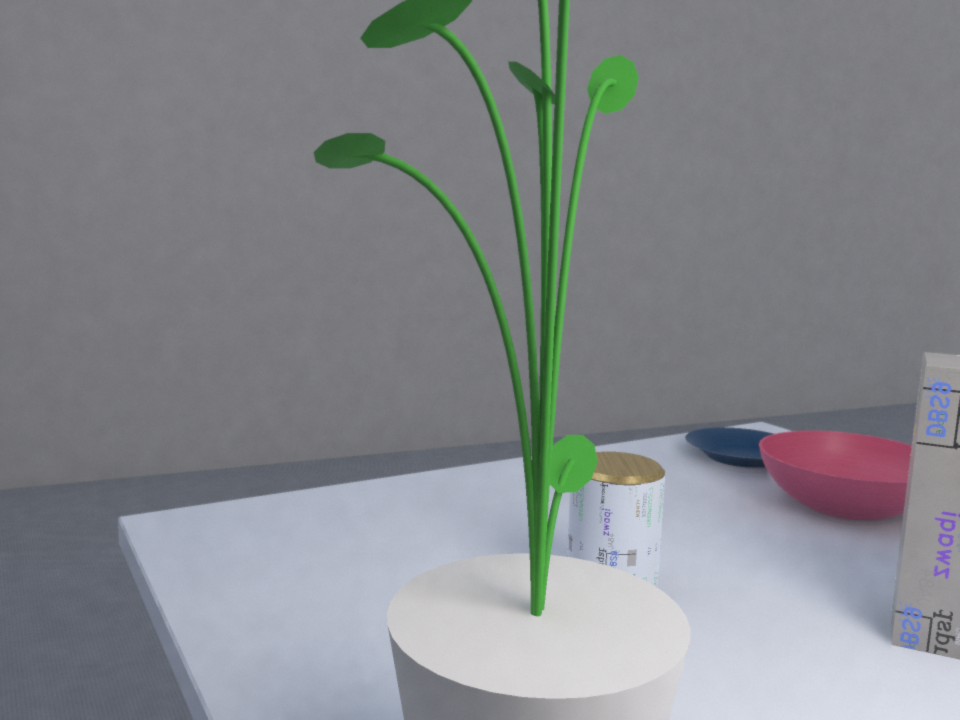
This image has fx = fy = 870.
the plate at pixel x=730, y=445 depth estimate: 114 centimetres.
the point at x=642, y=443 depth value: 116 centimetres.
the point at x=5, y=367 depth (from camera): 319 centimetres.
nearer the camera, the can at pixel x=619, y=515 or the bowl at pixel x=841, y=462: The can.
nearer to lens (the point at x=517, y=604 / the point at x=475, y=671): The point at x=475, y=671.
